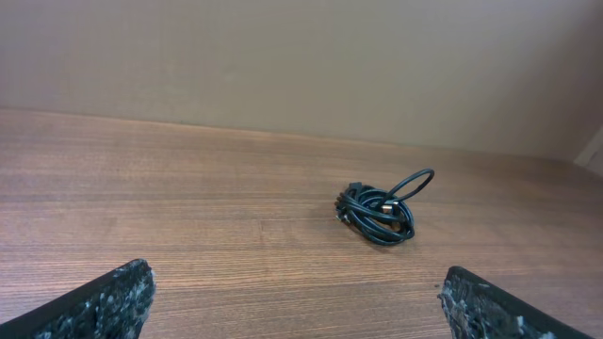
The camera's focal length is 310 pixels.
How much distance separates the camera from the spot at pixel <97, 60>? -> around 0.505 m
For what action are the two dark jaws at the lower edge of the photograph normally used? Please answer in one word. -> Gripping
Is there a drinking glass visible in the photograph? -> No, there is not.
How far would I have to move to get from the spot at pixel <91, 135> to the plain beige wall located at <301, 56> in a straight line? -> around 0.381 m
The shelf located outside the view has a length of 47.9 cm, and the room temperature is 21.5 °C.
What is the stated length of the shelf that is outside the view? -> The stated length of the shelf is 47.9 cm.
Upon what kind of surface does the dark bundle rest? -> The dark bundle rests on a brown surface with a wood-like appearance.
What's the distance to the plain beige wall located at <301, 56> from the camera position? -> around 0.572 m
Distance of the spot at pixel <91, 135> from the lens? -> around 0.485 m
